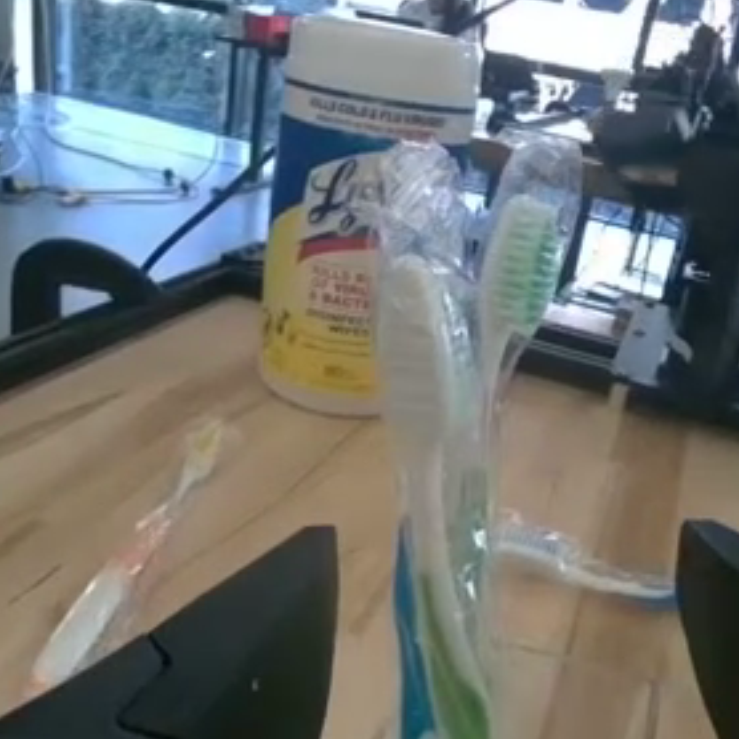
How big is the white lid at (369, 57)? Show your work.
True span ~ 9.8 cm
Edge pixels: (292, 43), (477, 78)
Span in pixels = sqrt((477 - 292)**2 + (78 - 43)**2) = 188 px
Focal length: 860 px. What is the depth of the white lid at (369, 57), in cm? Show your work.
Distance = focal length * true span / span in pixels = 860 * 9.8 / 188 = 44.8 cm
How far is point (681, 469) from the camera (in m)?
0.518
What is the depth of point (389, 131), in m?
0.441
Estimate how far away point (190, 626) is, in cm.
7.5
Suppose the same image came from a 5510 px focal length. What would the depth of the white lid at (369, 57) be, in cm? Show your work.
Distance = focal length * true span / span in pixels = 5510 * 9.8 / 188 = 287.2 cm
